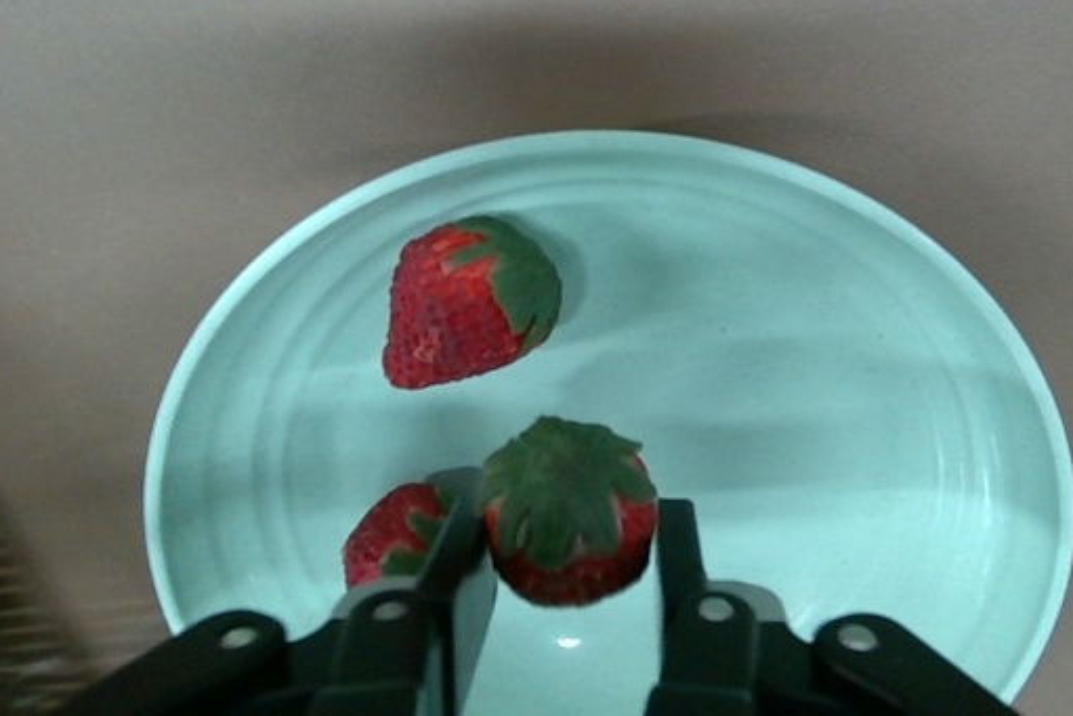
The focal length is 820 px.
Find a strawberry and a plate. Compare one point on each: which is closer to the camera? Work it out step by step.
Strawberry: at (475, 297), depth: about 14.9 cm
Plate: at (819, 381), depth: about 18.3 cm
Compare the depths: 14.9 < 18.3
Closer to the camera: strawberry
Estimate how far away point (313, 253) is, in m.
0.159
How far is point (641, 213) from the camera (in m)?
0.168
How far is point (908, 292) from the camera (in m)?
0.168
